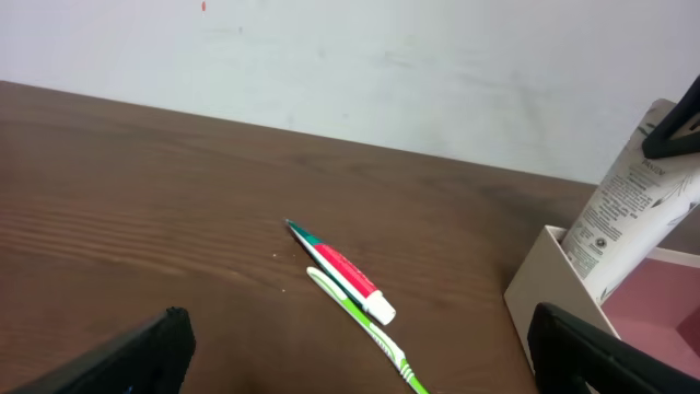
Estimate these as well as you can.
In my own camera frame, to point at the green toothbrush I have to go down.
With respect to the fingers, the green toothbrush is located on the right.
